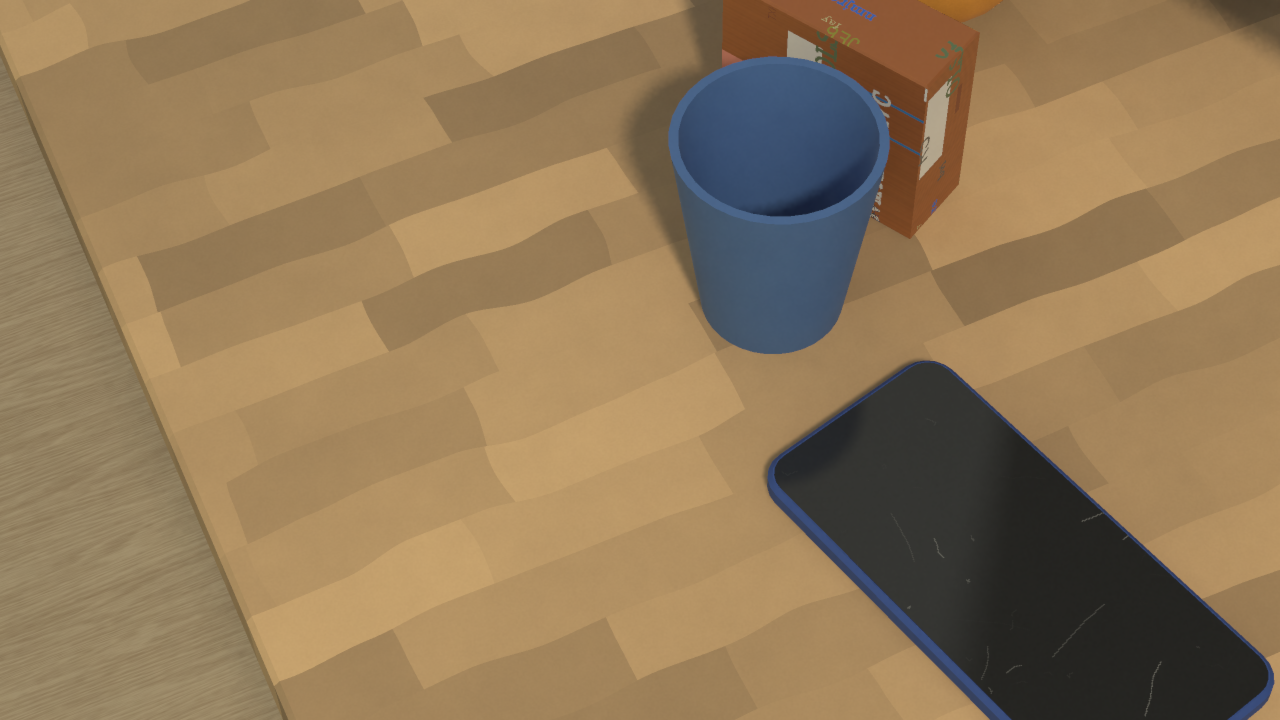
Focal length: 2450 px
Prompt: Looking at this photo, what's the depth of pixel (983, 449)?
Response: In this image, the depth of pixel (983, 449) is roughly 30.0 inches.

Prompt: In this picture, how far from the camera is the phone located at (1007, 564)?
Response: The depth of the phone located at (1007, 564) is 29.0 inches.

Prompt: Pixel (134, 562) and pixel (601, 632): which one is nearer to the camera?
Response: Pixel (134, 562) and pixel (601, 632) differ in depth, and the closer of them is pixel (601, 632).

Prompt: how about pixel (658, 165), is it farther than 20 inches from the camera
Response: yes

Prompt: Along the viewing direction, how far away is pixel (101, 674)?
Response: Pixel (101, 674) appears at a camera distance of 69.8 inches.

